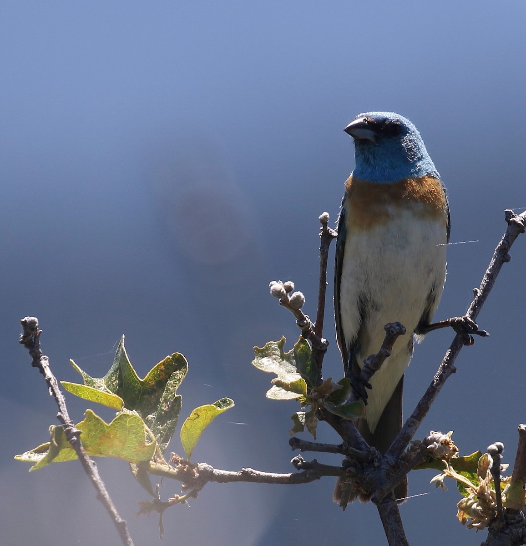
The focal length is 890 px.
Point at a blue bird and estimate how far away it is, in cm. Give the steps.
Pixel: (386, 265)
Edges: (367, 499), (397, 114)
Span in the image = √((397 - 367)² + (499 - 114)²) = 386 px
Physical span ≈ 13.0 cm
Depth = focal length · physical span / span in the image = 890 · 13.0 / 386 = 30.0 cm
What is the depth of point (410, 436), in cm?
20.1
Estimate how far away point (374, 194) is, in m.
0.297
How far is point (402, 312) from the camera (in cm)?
29.6
